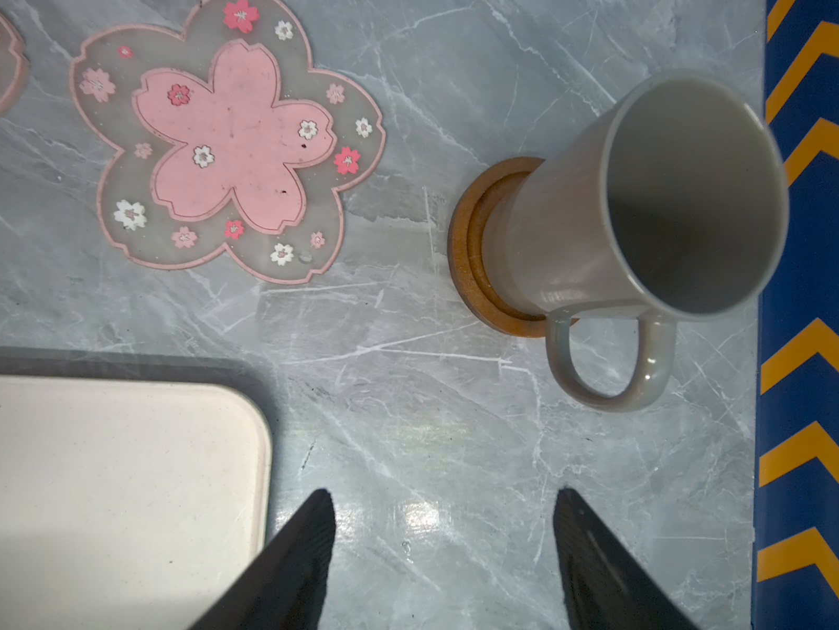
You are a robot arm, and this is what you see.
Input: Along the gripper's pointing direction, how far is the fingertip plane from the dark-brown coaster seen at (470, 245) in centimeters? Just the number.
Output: 14.8
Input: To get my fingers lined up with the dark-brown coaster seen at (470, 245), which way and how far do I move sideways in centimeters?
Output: right: 1.9
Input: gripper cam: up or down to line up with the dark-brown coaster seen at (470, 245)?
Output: up
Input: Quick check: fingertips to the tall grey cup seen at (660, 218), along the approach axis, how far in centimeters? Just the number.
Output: 11.4
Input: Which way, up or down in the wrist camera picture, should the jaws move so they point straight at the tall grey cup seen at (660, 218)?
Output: up
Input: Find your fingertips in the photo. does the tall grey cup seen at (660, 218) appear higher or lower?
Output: higher
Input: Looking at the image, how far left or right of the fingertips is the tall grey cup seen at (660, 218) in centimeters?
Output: right: 11.1
